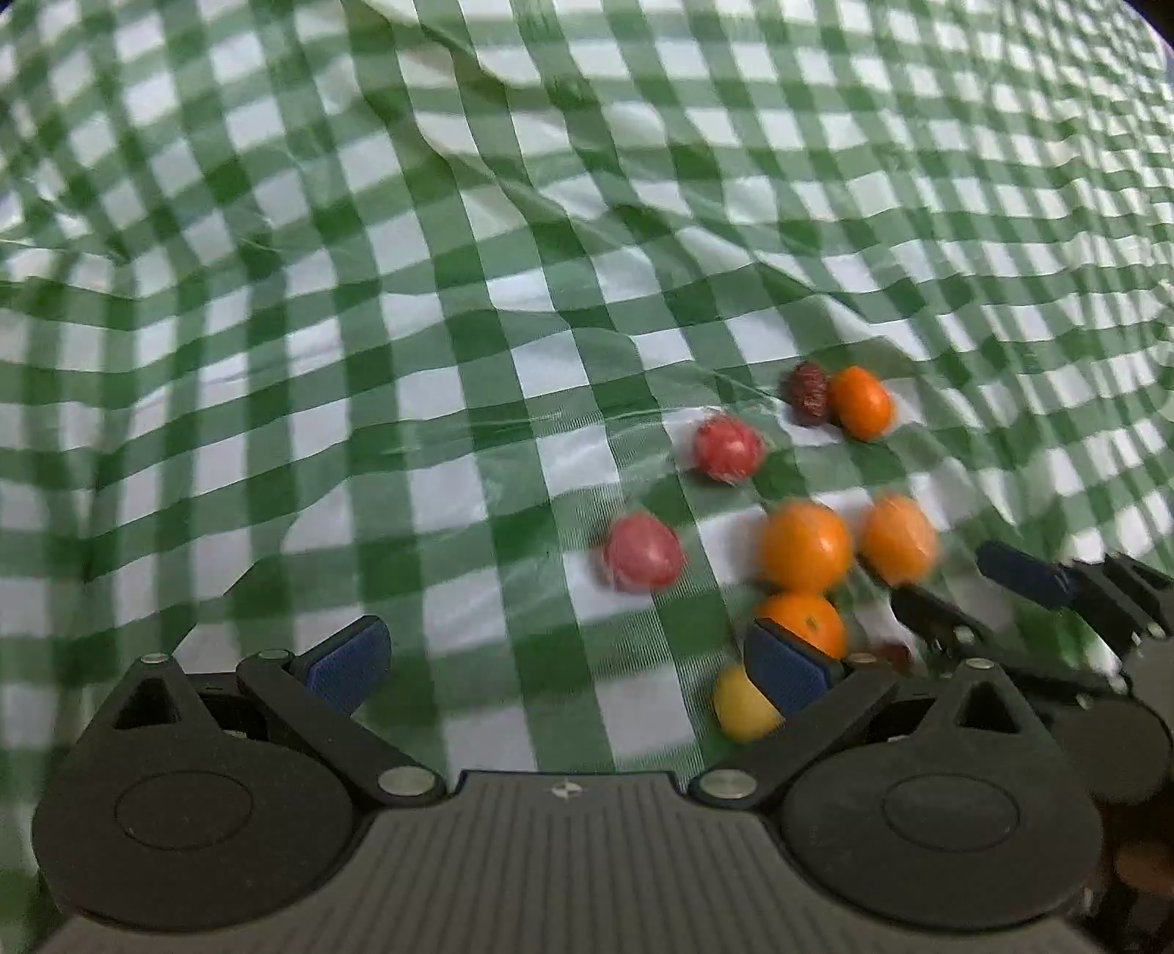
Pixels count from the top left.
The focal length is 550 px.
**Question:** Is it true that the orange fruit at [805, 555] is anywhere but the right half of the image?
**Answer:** no

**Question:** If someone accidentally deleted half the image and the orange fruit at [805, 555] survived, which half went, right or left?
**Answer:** left

